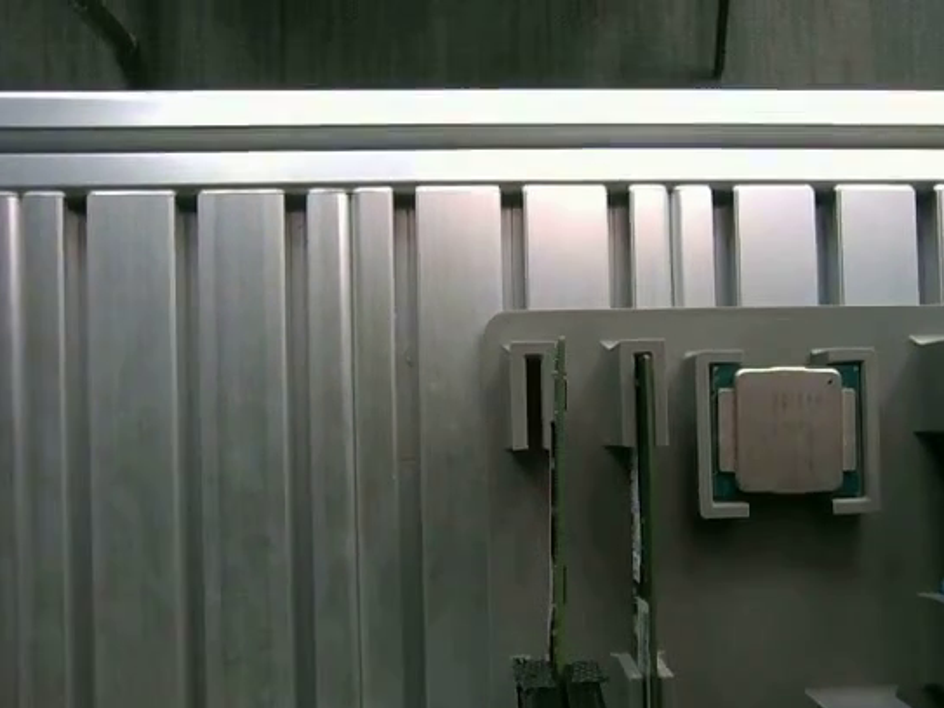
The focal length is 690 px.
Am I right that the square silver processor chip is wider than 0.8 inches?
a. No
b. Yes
b. Yes
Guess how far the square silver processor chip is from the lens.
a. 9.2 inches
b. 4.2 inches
a. 9.2 inches
